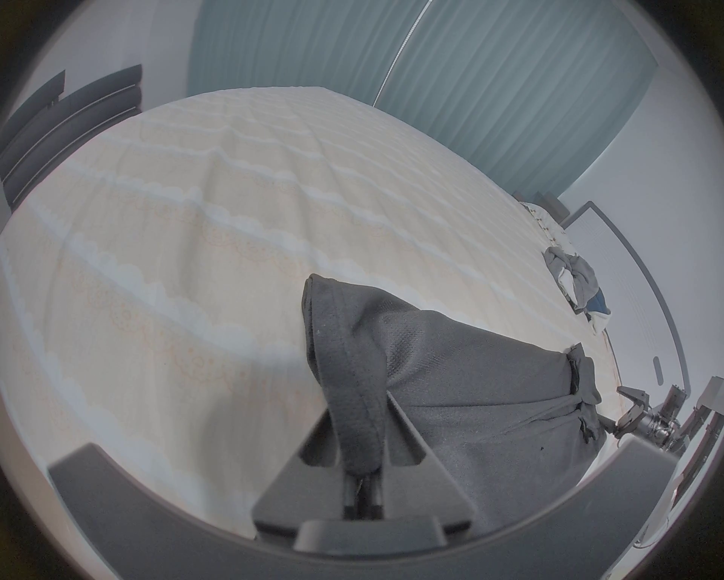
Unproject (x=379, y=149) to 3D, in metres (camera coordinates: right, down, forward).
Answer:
(0.037, -0.277, 0.336)

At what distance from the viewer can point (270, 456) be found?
66mm

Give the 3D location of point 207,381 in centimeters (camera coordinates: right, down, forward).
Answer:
(-7.2, 4.3, 7.1)

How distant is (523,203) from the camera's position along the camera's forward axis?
3.627 feet

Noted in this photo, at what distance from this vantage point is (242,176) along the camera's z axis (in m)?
0.151

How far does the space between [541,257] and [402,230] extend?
0.605 m

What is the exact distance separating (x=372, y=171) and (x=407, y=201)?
7.1 centimetres

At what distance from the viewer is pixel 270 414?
0.257 feet

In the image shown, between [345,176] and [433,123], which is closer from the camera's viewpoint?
[345,176]

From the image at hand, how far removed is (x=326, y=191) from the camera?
0.609 ft

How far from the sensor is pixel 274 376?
3.51 inches

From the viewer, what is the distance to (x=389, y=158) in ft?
1.066

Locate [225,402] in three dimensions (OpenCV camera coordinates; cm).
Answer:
(-6.2, 5.1, 7.1)

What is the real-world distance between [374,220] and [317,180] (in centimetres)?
7.7

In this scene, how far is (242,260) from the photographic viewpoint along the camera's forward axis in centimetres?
11.2

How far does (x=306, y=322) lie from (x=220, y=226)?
0.093 m

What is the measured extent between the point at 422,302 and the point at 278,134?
0.299 meters

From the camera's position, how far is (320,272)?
5.22 inches

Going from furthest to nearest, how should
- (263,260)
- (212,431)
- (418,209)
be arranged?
(418,209) → (263,260) → (212,431)

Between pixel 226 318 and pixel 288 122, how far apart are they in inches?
14.07

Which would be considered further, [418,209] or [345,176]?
[418,209]

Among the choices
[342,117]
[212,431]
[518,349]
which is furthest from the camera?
[342,117]

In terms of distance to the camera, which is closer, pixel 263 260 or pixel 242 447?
pixel 242 447
